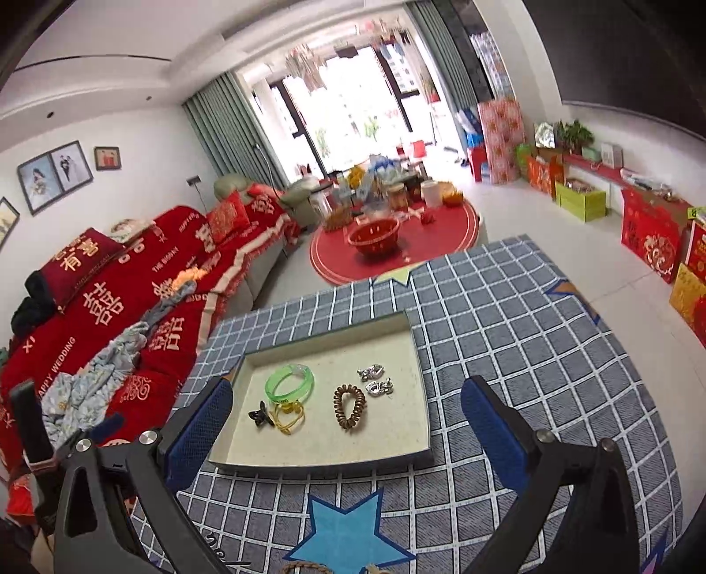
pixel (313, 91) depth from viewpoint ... 3.42 m
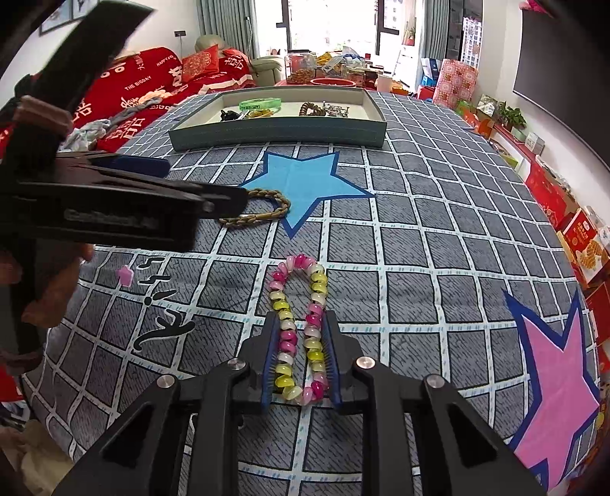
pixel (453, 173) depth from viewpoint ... 0.23 m
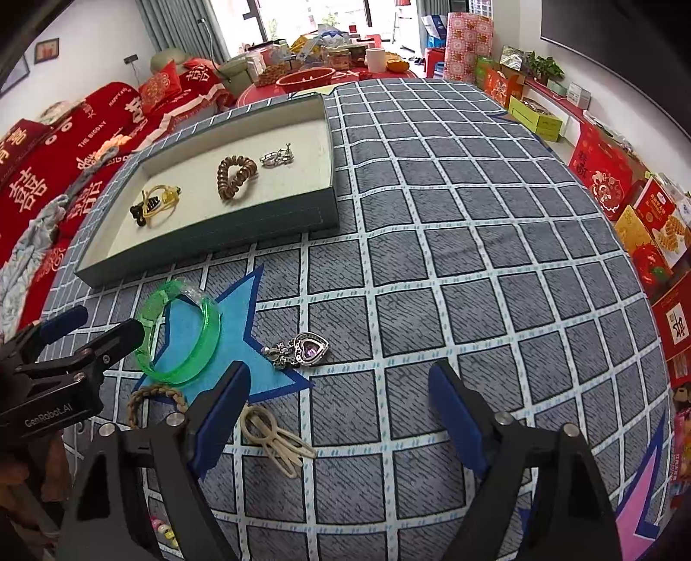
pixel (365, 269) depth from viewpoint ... 0.16 m
